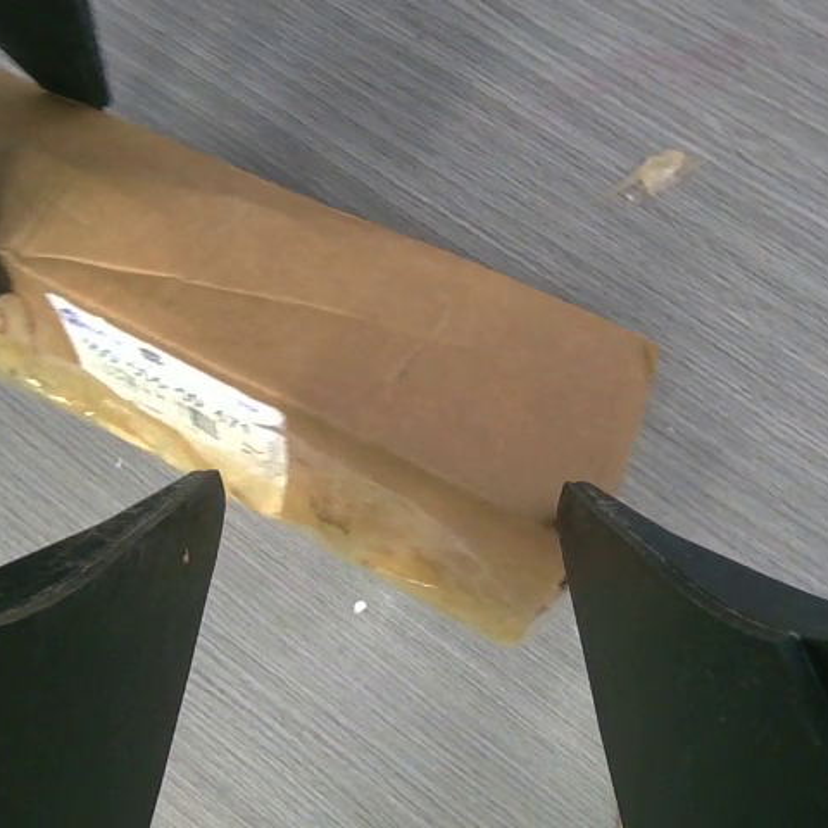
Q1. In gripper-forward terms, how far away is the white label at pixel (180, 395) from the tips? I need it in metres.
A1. 0.037m

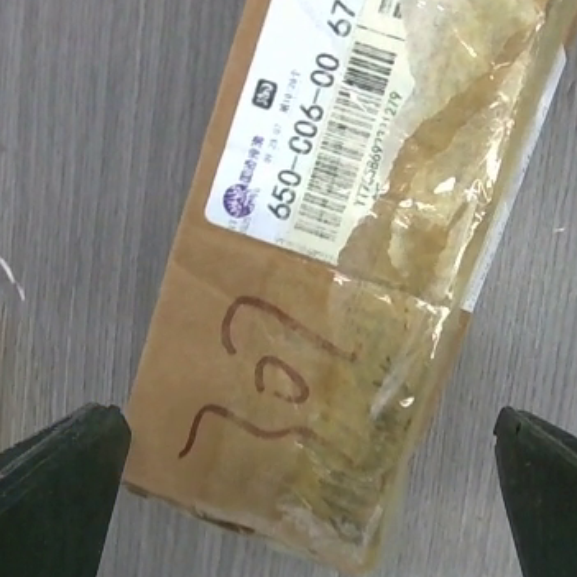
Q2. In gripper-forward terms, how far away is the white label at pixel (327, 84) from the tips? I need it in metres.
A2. 0.066m

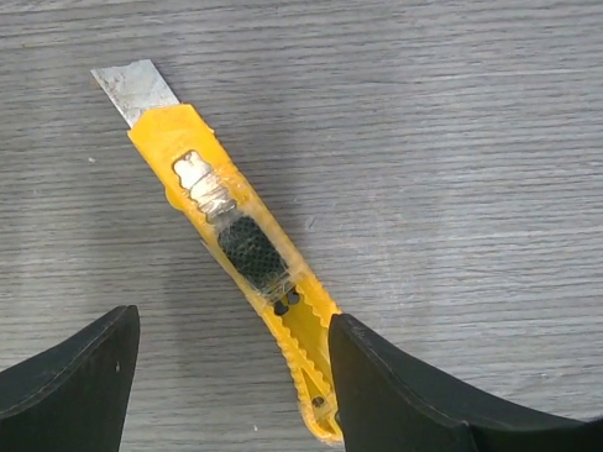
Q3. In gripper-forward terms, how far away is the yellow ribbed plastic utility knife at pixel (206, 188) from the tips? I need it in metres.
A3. 0.034m

